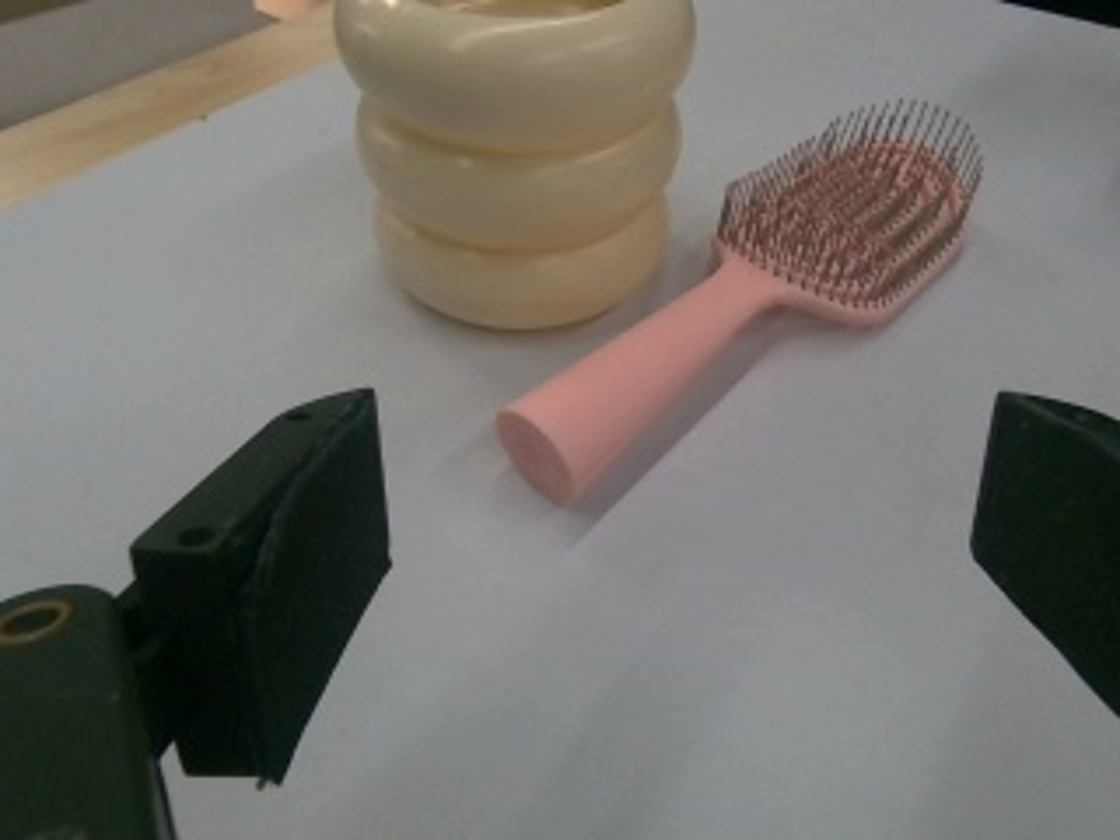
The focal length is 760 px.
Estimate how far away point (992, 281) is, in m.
0.291
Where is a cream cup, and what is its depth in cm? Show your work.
Position in the image: (505, 75)
Opposite edges: (351, 75), (684, 75)
Apparent size = 684 - 351 = 333 px
True size ≈ 9.0 cm
Distance = focal length × true size / apparent size = 760 × 9.0 / 333 = 20.5 cm
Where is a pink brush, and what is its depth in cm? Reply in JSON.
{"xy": [841, 218], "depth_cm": 28.6}
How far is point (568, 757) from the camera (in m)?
0.168
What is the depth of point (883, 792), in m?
0.166
